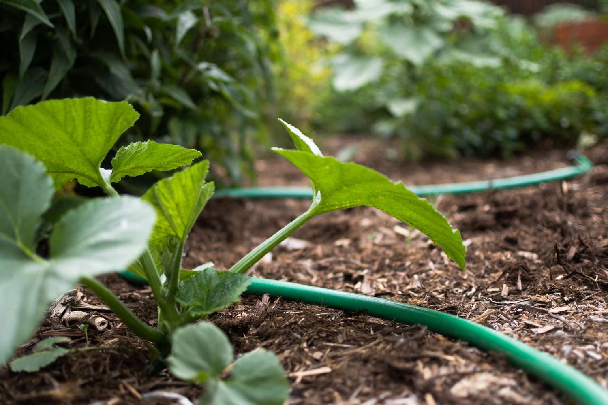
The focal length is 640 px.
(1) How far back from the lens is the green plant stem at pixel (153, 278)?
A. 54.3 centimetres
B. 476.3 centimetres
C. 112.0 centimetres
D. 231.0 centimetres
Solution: A.
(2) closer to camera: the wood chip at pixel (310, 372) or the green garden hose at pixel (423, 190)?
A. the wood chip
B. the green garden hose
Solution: A.
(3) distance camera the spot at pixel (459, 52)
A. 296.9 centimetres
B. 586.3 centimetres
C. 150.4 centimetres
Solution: C.
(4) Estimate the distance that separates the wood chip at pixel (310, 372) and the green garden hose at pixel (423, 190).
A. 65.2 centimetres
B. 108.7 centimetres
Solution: A.
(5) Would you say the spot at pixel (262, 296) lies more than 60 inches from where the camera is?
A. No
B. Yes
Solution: A.
